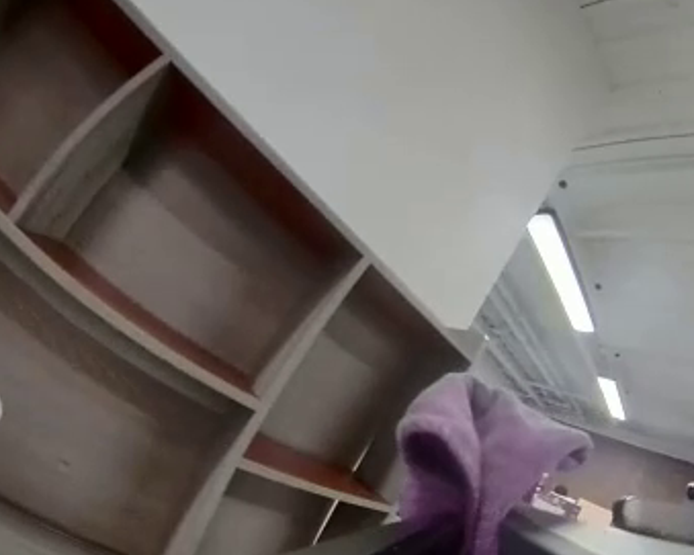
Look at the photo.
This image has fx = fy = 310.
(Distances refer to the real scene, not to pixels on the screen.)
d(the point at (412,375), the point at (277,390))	0.33 m.
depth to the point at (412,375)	0.60 m.
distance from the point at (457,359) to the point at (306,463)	0.31 m.
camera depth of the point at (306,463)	0.45 m.
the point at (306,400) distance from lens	0.51 m.
